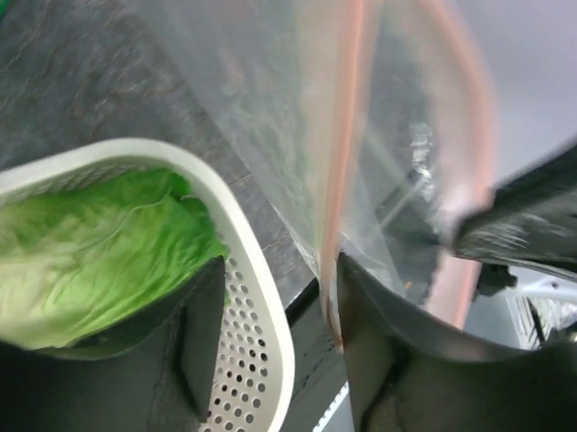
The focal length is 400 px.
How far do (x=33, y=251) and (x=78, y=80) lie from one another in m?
0.155

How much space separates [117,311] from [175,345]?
137 mm

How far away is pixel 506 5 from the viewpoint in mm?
532

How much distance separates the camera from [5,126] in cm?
25.3

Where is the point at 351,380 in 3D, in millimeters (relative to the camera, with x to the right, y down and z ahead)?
(18, 48, 114)

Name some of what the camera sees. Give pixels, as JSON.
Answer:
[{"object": "zipper", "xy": [344, 135]}]

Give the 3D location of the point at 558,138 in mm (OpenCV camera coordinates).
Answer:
(392, -113, 574)

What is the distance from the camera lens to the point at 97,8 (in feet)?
0.953

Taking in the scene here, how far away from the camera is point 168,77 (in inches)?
12.87

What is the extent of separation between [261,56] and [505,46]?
1.265 ft

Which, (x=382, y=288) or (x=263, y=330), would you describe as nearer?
(x=382, y=288)

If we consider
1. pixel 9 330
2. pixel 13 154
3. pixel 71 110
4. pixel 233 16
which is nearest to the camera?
pixel 9 330

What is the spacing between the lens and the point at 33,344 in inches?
7.03

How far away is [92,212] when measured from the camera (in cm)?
19.4

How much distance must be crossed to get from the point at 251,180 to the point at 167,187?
16.7 centimetres

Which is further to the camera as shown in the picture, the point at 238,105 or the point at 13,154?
the point at 238,105

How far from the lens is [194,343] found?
0.324 feet

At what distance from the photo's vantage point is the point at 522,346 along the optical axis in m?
0.837
